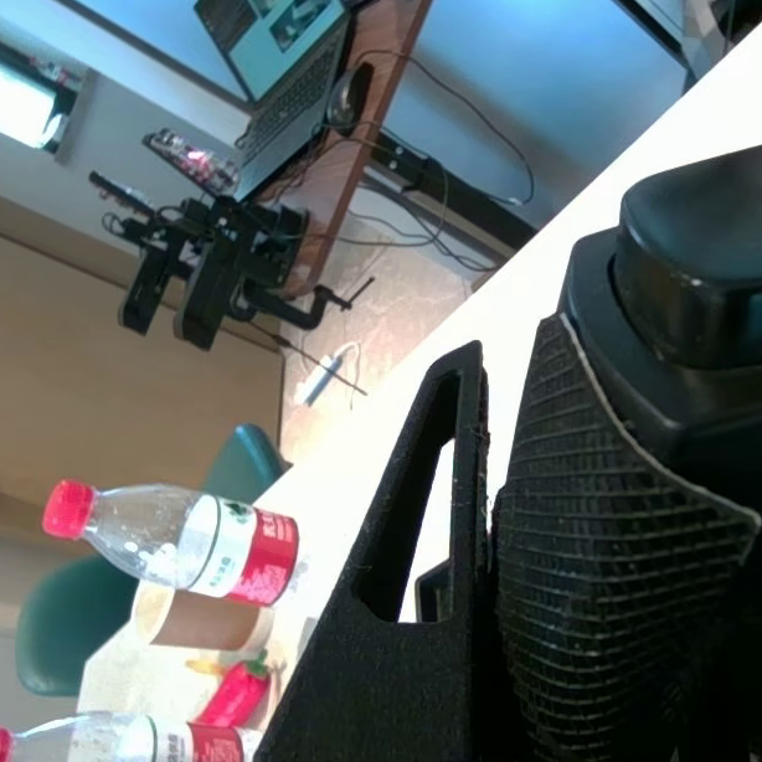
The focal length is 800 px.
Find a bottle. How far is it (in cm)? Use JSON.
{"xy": [179, 536], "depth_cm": 49.9}
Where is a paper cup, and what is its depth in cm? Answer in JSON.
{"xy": [179, 619], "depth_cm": 62.1}
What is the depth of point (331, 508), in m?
0.66
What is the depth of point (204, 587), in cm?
51.8
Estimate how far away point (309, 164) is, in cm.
117.6
